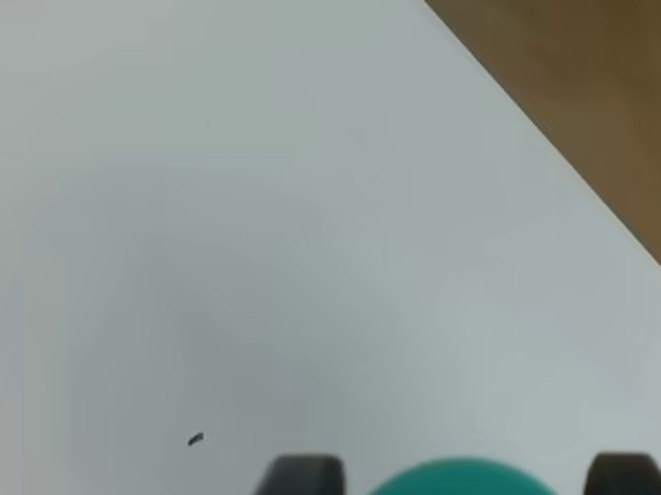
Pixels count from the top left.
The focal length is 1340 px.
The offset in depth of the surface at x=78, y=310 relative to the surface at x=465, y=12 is -1868 millimetres.
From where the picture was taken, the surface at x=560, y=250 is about 599 millimetres away.
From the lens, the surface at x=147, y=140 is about 519 millimetres away.
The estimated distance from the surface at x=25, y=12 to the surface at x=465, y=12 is 1866 millimetres.
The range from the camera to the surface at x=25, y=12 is 525 millimetres.
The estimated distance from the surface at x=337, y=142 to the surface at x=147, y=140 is 88 millimetres.
